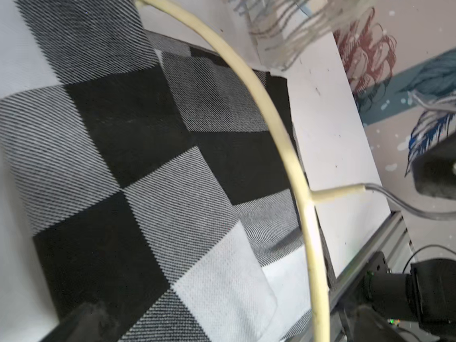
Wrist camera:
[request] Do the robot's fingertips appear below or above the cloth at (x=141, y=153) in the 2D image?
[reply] below
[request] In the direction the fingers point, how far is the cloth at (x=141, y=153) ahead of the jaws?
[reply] 12.2 cm
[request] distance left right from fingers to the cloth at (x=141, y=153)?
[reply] left by 6.5 cm
